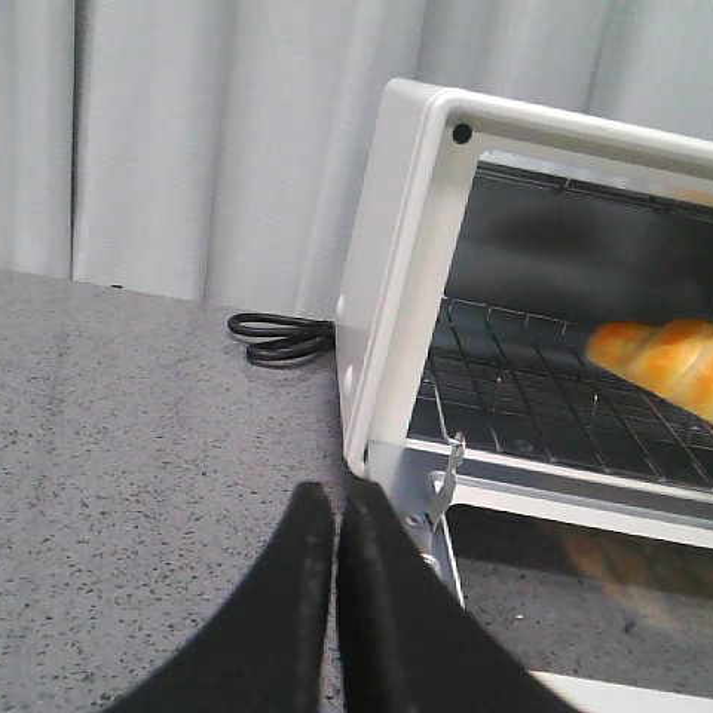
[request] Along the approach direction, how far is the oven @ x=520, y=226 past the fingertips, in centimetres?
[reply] 41.2
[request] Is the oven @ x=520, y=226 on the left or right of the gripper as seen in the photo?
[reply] right
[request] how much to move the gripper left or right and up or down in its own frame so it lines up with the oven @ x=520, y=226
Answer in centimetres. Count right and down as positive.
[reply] (13.3, 4.3)
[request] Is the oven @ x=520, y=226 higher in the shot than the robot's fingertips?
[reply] yes
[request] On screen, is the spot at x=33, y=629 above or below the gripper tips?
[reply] below
